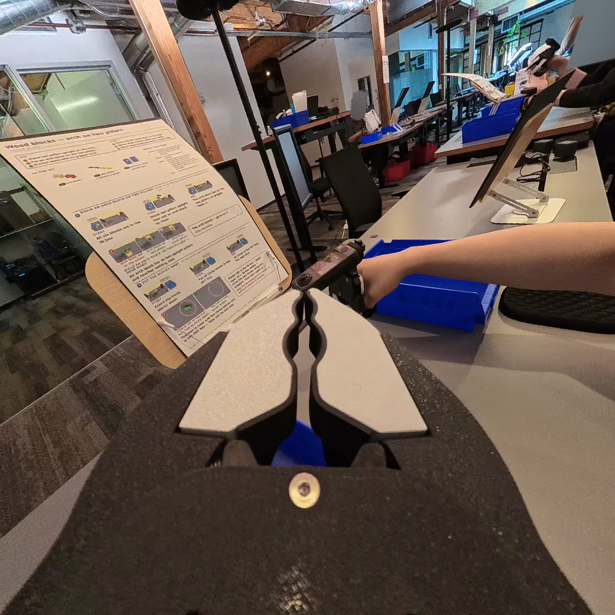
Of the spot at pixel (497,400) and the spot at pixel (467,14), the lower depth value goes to the spot at pixel (497,400).
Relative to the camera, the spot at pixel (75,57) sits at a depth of 2.8 m.
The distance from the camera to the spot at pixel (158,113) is 3.9 m.
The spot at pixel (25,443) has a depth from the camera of 1.7 m.
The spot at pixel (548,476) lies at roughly 0.3 m from the camera.
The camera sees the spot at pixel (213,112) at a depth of 4.6 m.
